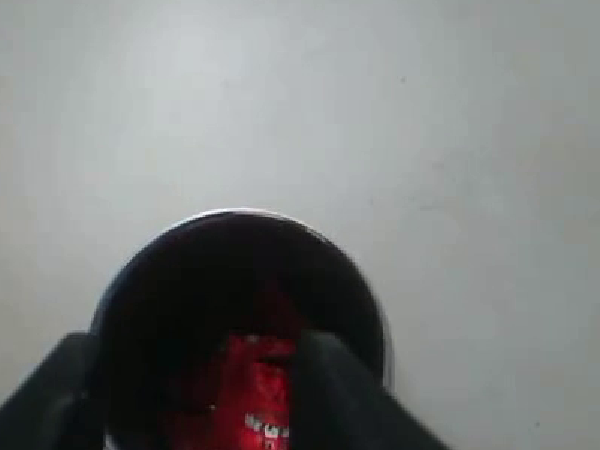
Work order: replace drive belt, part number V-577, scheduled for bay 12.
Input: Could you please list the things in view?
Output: A round container, a red item, gripper fingers, a pale surface
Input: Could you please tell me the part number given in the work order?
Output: The part number in the work order is V-577.
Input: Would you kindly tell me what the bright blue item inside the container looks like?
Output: The item inside the container is actually red and shiny, not blue.
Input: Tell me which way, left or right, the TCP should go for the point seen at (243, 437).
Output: right
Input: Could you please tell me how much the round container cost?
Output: Sorry, the photo can't tell its price.
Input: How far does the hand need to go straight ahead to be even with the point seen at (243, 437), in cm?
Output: 4.6 centimetres
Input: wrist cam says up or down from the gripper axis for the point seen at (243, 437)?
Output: down
